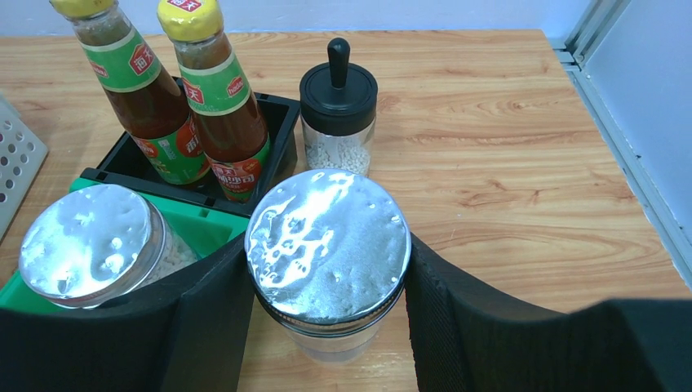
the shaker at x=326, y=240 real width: 2.3 inches
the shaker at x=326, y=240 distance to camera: 4.6 inches
